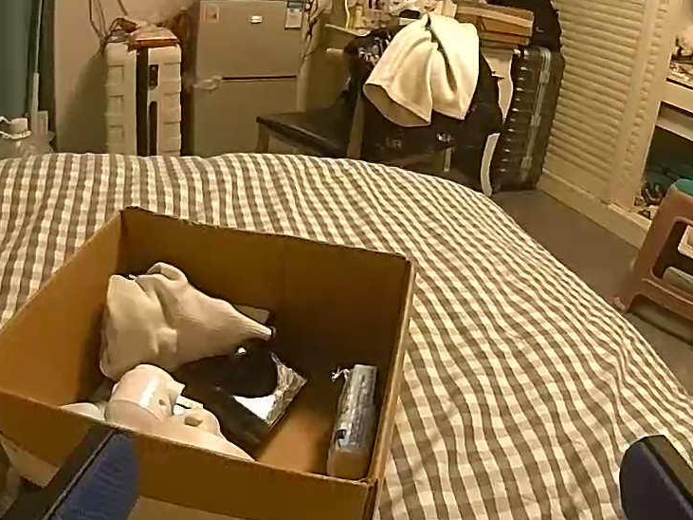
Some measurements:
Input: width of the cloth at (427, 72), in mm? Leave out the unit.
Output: 245
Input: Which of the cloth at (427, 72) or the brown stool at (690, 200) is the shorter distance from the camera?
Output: cloth
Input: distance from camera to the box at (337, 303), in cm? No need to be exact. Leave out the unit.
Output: 41
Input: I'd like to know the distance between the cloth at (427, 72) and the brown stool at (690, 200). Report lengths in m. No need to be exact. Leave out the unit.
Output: 0.97
